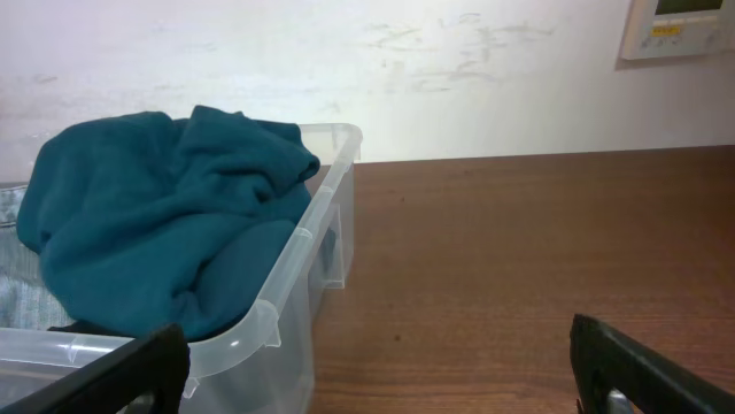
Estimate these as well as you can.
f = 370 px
If you stretched a string from the white wall panel seen at (678, 27) straight to pixel (492, 64), how long would it be in centimetres? -> Roughly 23.9 cm
If you stretched a string from the teal garment seen at (151, 207) straight to pixel (236, 296), how long would it be in centimetres? -> Roughly 7.7 cm
If you stretched a string from pixel (167, 185) straight to pixel (31, 208), how long would it be in centimetres? -> Roughly 11.7 cm
If you stretched a string from pixel (204, 64) straight to pixel (449, 329), how long would it be in centimetres? -> Roughly 53.0 cm
